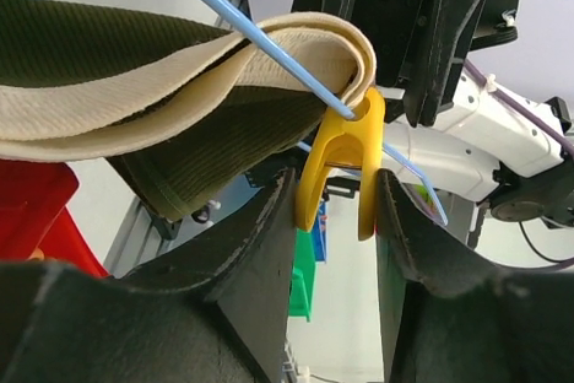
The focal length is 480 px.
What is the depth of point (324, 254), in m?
0.968
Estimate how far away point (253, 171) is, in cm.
47.1
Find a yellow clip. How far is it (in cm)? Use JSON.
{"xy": [334, 145], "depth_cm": 15.2}
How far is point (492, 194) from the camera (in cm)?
51.9
